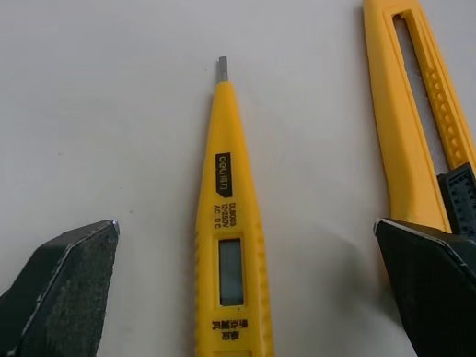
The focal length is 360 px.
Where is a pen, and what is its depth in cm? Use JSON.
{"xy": [230, 275], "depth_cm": 9.3}
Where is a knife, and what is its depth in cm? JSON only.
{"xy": [419, 136], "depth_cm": 11.6}
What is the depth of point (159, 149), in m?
0.115
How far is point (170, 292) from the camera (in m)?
0.097
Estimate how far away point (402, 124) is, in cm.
11.8
